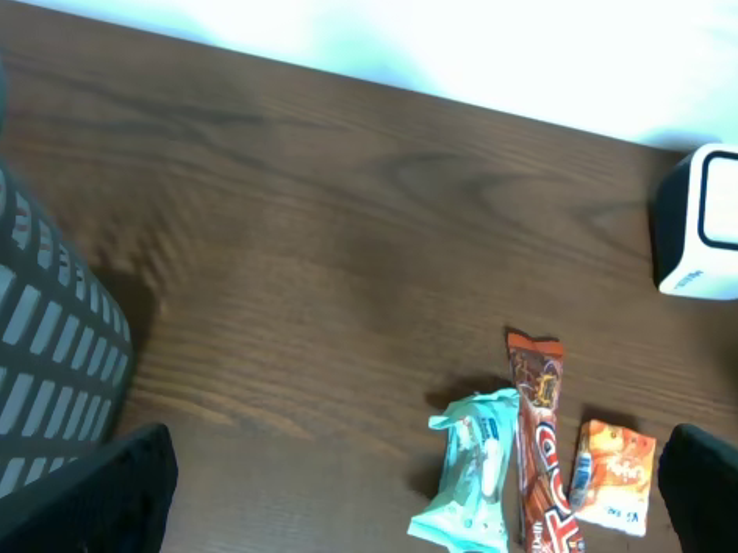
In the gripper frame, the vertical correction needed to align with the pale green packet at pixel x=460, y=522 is 9.3 inches down.
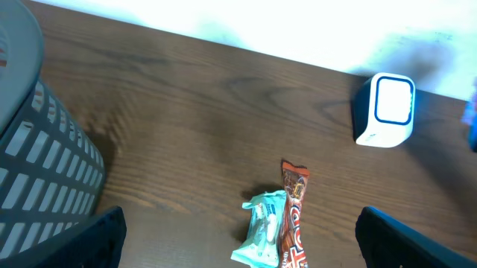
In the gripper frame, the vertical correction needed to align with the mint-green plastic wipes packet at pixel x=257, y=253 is 9.3 inches down.
